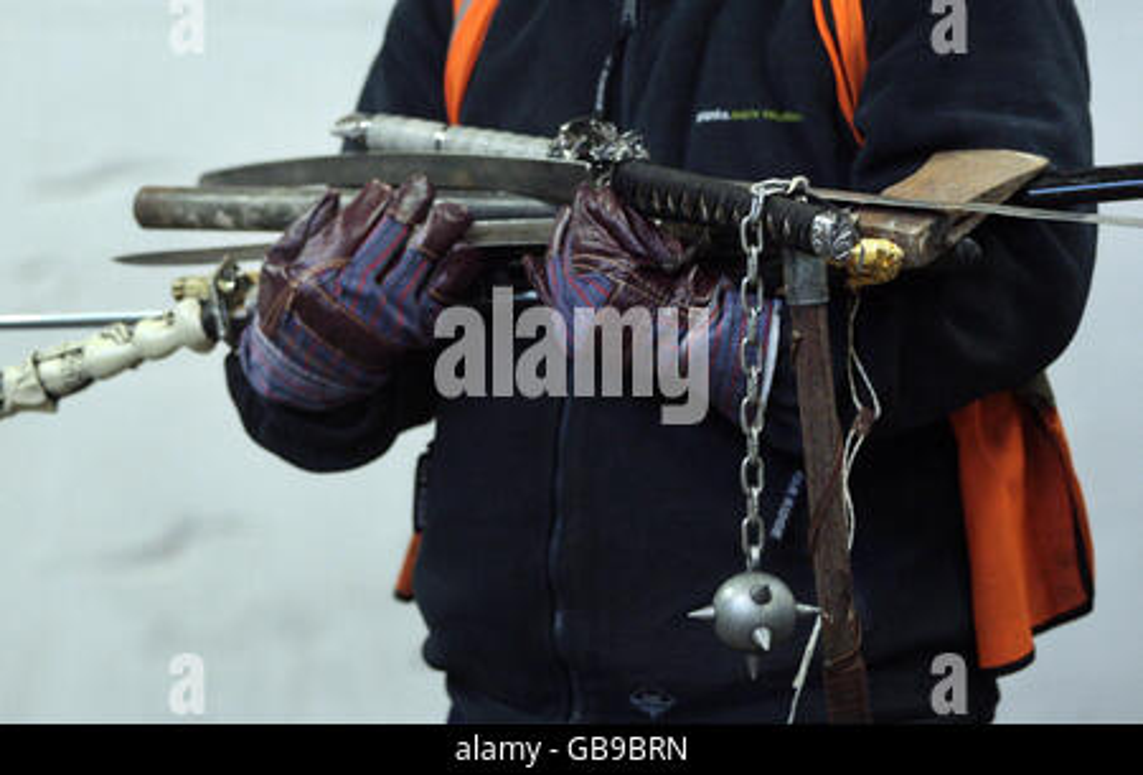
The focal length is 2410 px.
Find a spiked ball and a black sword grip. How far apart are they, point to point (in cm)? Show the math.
Spiked ball: at (753, 613), depth ≈ 200.7 cm
Black sword grip: at (712, 202), depth ≈ 207.5 cm
Difference across the image ≈ 34.9 cm
Depth difference = 207.5 - 200.7 = 6.8 cm
Distance = √(difference across the image² + depth difference²) = √(34.9² + 6.8²) = 35.6 cm
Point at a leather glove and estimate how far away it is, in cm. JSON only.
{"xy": [651, 283], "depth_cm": 213.6}
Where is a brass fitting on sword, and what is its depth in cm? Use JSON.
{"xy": [872, 262], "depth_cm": 196.1}
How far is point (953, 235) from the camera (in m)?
2.01
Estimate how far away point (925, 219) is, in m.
1.98
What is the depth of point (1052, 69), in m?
2.13
